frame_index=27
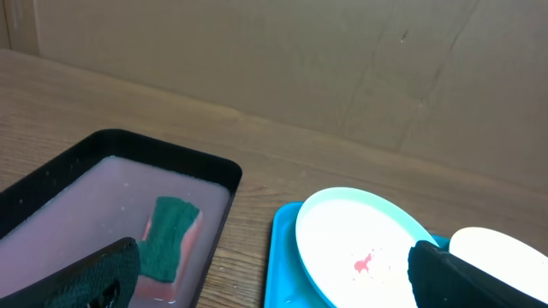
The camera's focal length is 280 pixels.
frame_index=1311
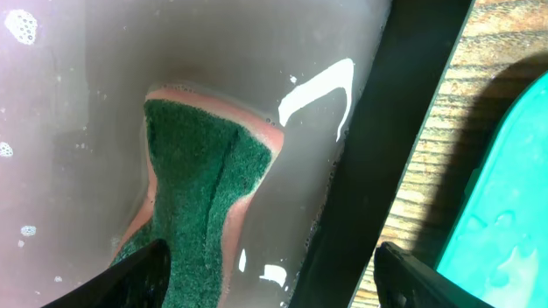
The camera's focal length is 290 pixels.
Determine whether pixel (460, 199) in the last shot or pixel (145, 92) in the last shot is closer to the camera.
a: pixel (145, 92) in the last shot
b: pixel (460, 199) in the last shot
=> a
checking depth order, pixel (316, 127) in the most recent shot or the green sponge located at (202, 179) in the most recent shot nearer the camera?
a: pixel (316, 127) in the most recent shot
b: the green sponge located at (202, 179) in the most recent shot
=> b
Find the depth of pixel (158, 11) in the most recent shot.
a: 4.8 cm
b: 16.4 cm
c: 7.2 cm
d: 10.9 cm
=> d
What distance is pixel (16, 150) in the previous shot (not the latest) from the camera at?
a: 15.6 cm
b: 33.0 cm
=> b
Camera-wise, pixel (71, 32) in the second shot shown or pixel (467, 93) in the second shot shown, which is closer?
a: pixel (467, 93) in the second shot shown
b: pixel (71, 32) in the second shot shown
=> b
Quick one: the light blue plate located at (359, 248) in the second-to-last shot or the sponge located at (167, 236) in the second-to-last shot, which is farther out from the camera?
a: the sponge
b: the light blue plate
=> b
